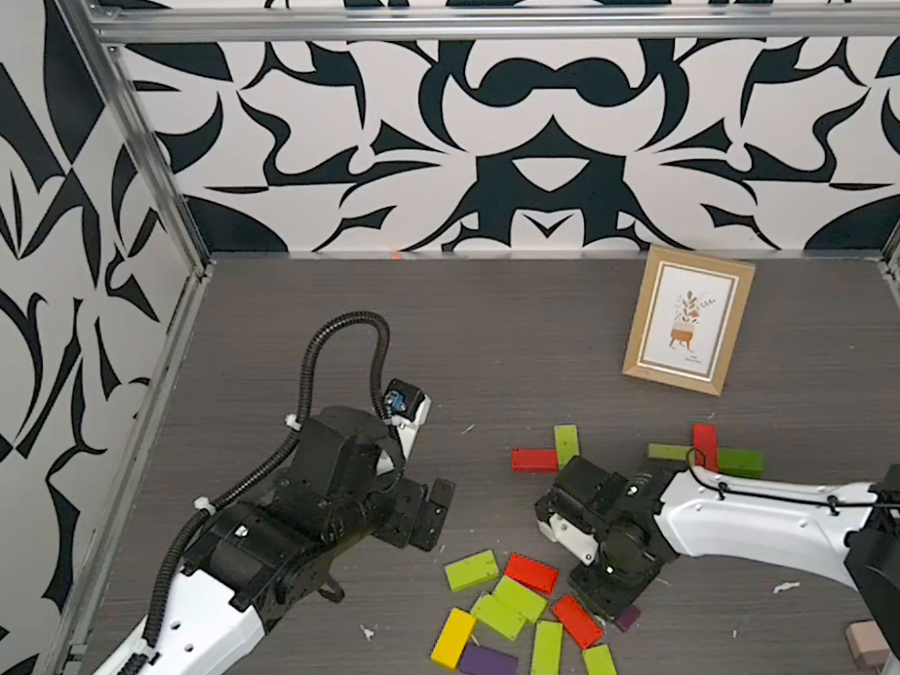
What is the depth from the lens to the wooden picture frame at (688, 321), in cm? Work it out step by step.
Opposite edges: (674, 385), (702, 257)
True size: about 18.8 cm
Size in pixels = sqrt((702 - 674)^2 + (385 - 257)^2) = 131 px
Focal length: about 740 px
Distance from the camera = focal length * true size / size in pixels = 740 * 18.8 / 131 = 106.2 cm
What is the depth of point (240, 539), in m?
0.53
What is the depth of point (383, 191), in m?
1.17
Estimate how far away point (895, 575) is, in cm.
46.5
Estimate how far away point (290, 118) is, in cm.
106.9
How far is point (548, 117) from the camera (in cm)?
107.4
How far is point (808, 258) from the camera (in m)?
1.26
